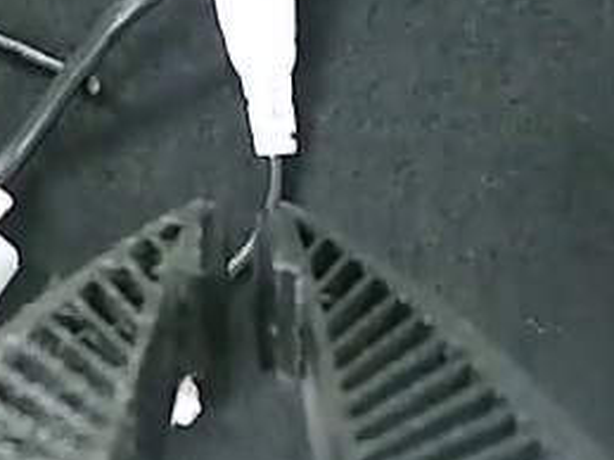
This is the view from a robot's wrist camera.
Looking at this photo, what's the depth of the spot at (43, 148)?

Close to 21.6 centimeters.

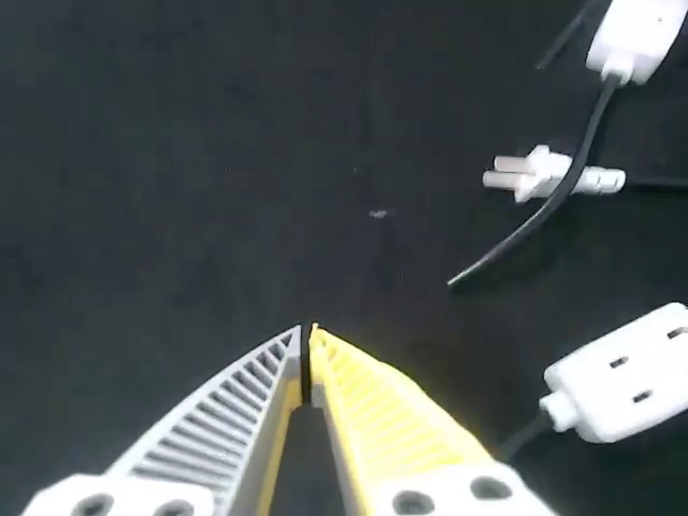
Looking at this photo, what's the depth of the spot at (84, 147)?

Close to 22.6 centimeters.

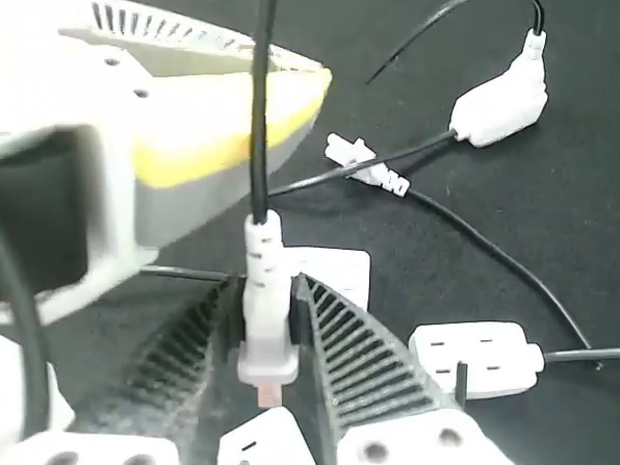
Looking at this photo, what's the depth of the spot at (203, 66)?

Close to 12.0 centimeters.

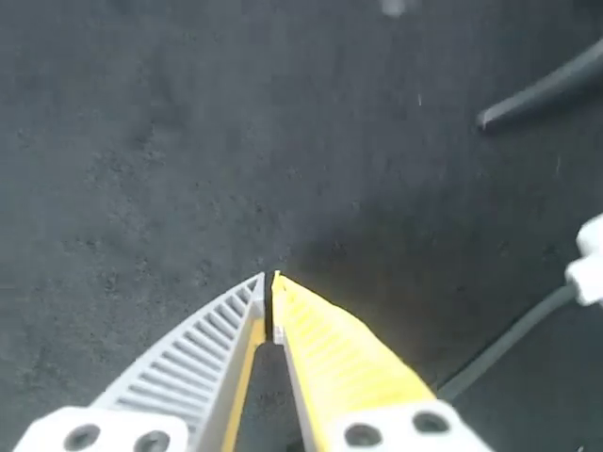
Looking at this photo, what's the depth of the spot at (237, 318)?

Close to 10.6 centimeters.

